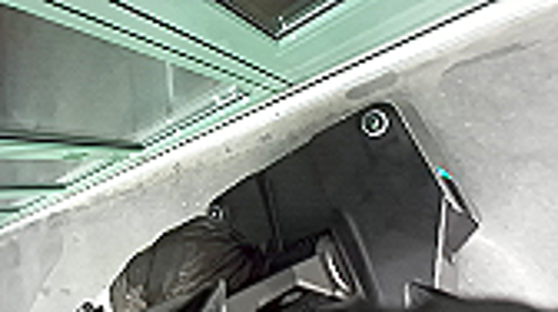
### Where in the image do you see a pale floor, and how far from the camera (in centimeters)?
column 489, row 91, 74.9 cm

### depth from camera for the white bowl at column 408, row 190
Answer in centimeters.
not found

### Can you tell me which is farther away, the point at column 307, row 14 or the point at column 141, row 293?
the point at column 307, row 14

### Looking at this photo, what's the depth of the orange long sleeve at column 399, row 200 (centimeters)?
not in this picture

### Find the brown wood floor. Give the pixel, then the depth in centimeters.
not in frame

